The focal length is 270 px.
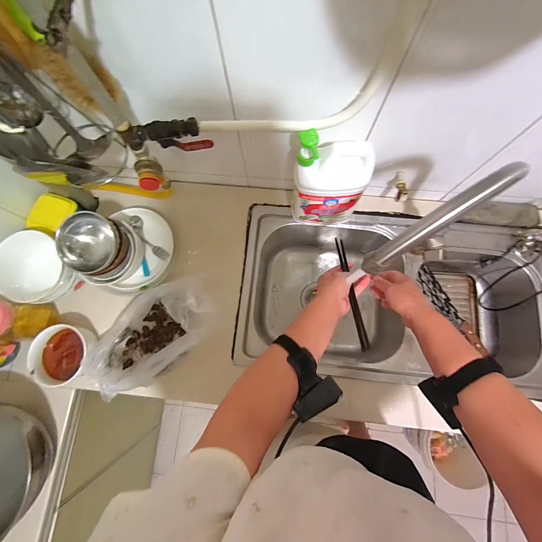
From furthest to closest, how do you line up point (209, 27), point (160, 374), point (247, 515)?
1. point (160, 374)
2. point (209, 27)
3. point (247, 515)

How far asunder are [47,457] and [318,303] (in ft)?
2.076

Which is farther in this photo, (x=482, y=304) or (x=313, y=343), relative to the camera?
(x=482, y=304)

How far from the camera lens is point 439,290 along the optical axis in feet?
2.477

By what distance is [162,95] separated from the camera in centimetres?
45.9

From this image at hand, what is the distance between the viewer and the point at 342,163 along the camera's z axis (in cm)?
48.4

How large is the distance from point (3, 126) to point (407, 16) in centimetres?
50.1

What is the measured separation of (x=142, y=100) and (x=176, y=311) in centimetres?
40.2

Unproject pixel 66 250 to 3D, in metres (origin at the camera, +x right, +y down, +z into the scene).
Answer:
(-0.408, -0.041, 0.532)

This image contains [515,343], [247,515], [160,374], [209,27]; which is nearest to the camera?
[247,515]

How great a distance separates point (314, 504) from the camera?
0.802 feet

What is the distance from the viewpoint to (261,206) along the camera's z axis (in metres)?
0.696

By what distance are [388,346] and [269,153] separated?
1.902ft

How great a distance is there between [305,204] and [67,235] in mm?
481

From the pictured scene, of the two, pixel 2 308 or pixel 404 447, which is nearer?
pixel 2 308

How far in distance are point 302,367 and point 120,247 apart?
433 mm

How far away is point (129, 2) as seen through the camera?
32.7cm

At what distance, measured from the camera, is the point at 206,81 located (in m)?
0.426

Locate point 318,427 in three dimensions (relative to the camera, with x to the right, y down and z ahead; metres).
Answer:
(0.143, 0.469, 0.799)

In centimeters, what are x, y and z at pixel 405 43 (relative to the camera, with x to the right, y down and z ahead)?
(17.0, -28.6, 33.7)

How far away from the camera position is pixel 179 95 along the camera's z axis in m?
0.458

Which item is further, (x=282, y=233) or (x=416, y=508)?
(x=282, y=233)

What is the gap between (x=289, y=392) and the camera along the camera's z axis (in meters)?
0.363
